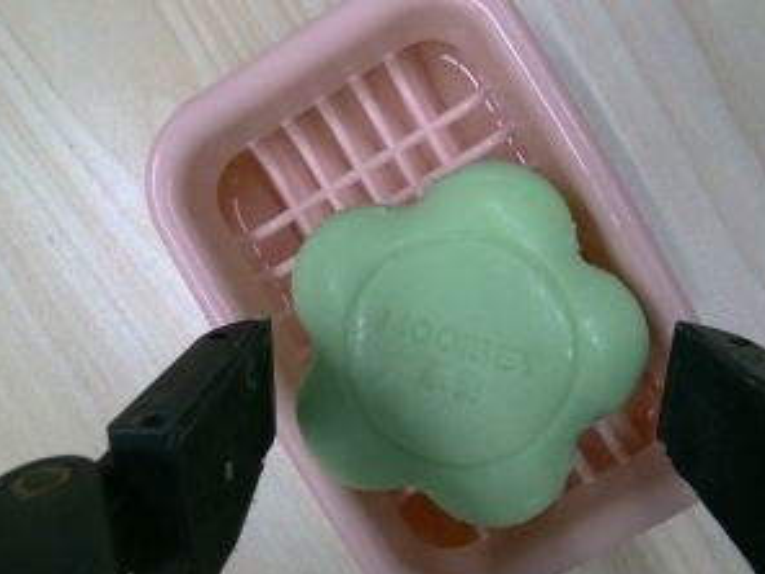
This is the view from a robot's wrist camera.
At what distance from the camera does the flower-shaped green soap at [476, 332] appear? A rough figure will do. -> 9 cm
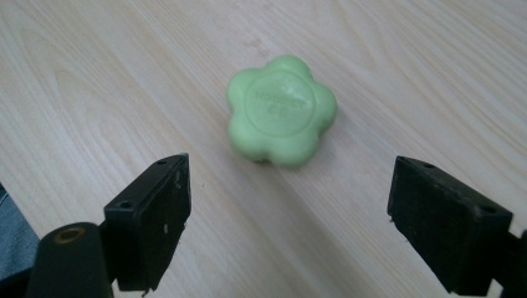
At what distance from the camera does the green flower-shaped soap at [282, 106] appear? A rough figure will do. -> 15 cm
